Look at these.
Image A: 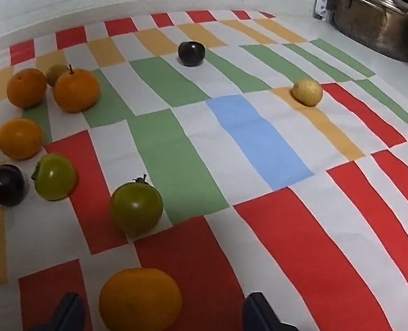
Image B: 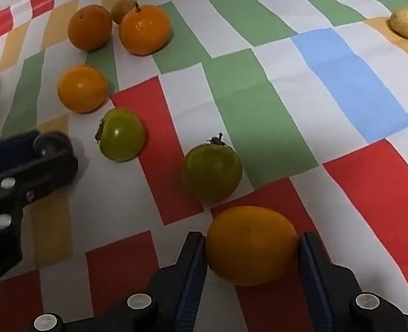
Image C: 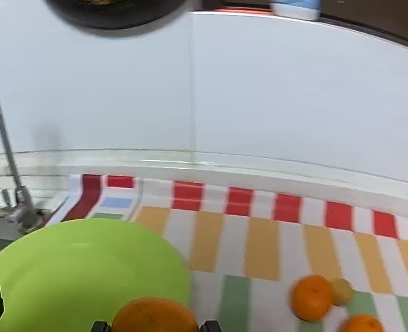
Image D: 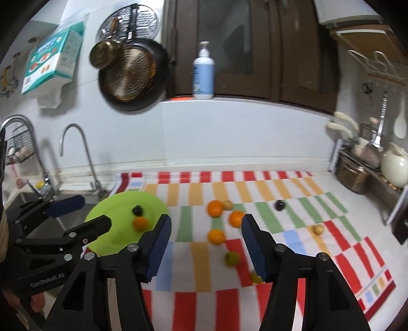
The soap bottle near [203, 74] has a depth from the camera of 38.2 cm.
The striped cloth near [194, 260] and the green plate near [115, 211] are 24.3 cm apart.
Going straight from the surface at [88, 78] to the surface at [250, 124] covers 55.2 cm.
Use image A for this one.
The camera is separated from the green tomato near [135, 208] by 14.3 cm.
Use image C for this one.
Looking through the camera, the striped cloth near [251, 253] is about 32.3 cm away.
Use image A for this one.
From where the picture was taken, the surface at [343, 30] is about 51.4 cm away.
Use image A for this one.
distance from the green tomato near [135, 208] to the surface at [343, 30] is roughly 58.3 cm
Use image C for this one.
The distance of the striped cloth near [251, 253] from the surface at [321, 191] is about 14.5 cm.
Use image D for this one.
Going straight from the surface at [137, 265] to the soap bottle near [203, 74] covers 46.2 cm.
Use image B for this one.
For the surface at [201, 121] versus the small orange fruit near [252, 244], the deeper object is the surface at [201, 121].
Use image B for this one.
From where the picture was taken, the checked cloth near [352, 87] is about 18.5 cm away.
